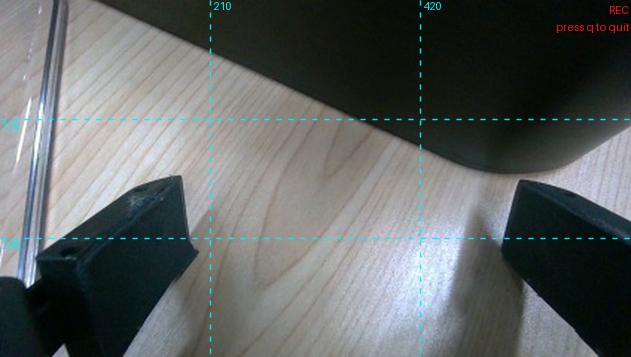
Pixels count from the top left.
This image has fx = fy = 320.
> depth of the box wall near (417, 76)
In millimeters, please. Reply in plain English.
Looks like 84 mm.
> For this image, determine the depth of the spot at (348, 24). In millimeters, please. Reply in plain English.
It's roughly 81 mm from the lens.
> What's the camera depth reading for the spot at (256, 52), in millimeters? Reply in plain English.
Its depth is about 110 mm.
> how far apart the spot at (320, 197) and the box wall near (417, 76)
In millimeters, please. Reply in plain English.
About 44 mm apart.
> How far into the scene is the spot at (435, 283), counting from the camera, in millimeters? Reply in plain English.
It's 91 mm away.
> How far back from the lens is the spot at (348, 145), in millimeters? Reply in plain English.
I'd say 109 mm.
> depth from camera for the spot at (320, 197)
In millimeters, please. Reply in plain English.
I'd estimate 102 mm.
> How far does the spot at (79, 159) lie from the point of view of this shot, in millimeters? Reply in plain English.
Close to 106 mm.
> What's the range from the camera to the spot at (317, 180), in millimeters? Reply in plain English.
104 mm or so.
